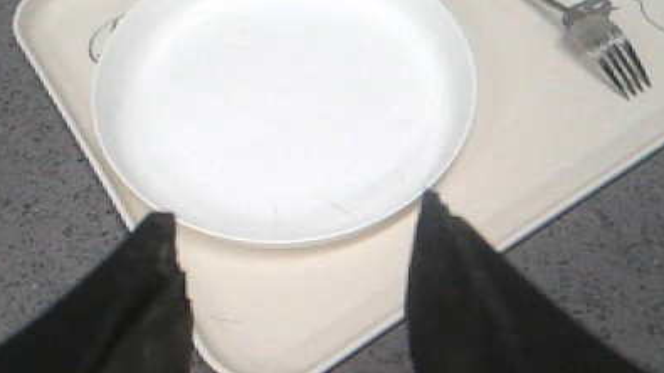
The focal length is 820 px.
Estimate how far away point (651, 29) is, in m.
0.430
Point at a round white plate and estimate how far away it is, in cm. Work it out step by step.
Pixel: (288, 86)
Opposite edges: (94, 95), (474, 95)
Apparent size = 474 − 94 = 380 px
Real size ≈ 18.1 cm
Distance from the camera = focal length × real size ÷ apparent size = 820 × 18.1 ÷ 380 = 39.1 cm
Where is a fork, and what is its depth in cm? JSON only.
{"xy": [585, 19], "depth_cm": 41.8}
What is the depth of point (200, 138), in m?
0.394
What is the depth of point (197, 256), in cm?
35.6
